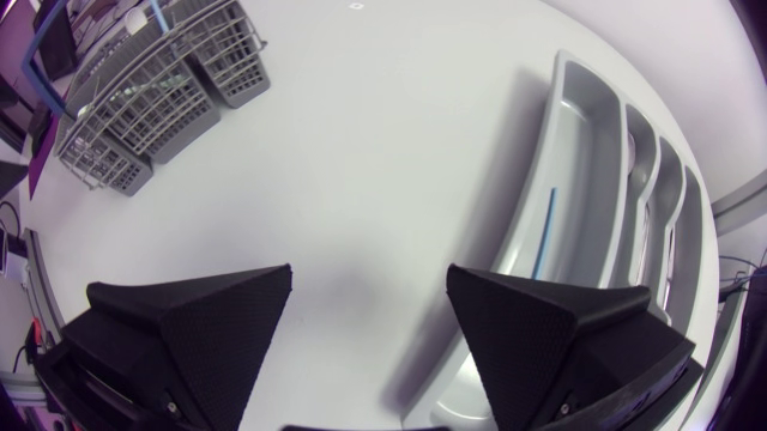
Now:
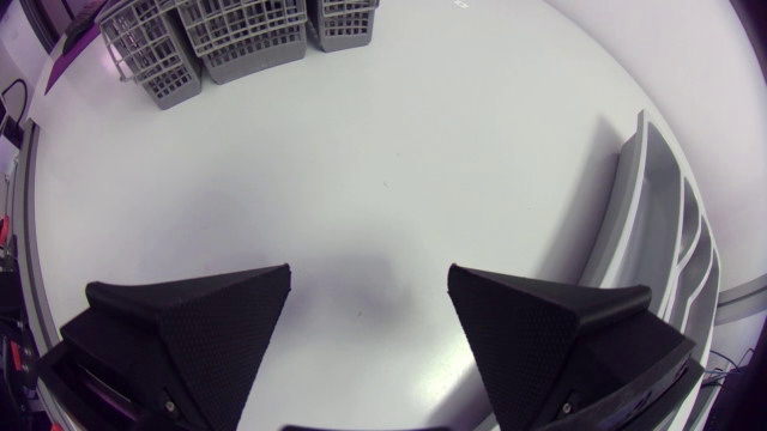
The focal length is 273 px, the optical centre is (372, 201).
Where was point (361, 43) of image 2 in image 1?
[263, 89]
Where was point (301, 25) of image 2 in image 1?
[206, 99]
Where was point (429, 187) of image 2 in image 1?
[336, 202]
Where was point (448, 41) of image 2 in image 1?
[341, 52]
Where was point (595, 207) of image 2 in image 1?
[519, 165]
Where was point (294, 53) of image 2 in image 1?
[211, 119]
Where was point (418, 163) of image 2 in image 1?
[324, 184]
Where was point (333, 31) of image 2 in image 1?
[235, 90]
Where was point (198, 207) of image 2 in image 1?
[178, 268]
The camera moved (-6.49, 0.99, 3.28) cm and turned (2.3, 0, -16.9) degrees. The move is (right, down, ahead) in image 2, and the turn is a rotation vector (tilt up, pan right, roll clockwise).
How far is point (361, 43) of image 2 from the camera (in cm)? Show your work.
Match in image 1: (263, 89)
Lens distortion: too large to triangulate
Depth by eye: about 21.9 cm
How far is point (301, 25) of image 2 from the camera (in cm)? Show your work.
Match in image 1: (206, 99)
Lens distortion: too large to triangulate
Depth by eye: about 17.6 cm
